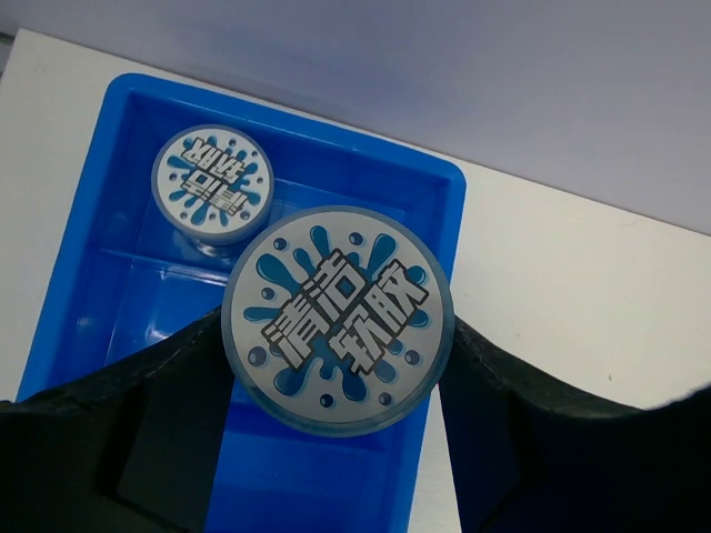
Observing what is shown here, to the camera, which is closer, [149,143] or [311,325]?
[311,325]

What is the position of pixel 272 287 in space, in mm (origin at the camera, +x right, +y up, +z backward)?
(-23, -5, -120)

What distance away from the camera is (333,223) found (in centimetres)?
12.5

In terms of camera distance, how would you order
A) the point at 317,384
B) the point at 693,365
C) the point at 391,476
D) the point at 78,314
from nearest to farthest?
the point at 317,384 < the point at 78,314 < the point at 391,476 < the point at 693,365

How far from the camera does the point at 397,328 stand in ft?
0.394

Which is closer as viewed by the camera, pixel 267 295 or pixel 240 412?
pixel 267 295

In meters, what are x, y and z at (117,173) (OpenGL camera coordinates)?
(-0.126, 0.051, -0.228)

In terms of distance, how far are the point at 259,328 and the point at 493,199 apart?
0.931 feet

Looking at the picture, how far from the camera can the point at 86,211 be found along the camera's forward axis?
21.1cm

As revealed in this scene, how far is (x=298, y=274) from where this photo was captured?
121 millimetres

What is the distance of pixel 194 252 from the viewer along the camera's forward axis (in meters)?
0.294

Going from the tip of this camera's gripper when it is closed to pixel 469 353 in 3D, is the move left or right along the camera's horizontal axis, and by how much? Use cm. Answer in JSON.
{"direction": "right", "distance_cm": 3.3}

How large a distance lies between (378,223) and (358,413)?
0.052 meters

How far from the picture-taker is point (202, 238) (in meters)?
0.234

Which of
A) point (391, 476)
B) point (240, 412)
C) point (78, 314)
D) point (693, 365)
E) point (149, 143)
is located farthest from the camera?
point (693, 365)

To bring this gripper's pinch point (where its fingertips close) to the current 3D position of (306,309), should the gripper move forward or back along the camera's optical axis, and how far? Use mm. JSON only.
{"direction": "back", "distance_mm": 30}

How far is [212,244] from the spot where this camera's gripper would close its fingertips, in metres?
0.128

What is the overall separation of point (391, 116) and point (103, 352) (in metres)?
0.247

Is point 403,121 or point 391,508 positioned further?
point 403,121

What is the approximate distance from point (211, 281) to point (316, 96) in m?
0.147

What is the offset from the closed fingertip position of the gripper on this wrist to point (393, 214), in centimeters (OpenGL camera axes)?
(3.4, 5.8, -17.2)

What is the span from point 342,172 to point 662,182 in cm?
24.4

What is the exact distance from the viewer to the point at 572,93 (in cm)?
24.7

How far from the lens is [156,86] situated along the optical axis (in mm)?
224

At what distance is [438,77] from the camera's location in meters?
0.257

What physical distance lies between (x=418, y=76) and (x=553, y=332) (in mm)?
228

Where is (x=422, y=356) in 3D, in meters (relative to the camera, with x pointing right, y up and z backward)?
(0.018, -0.023, -0.119)
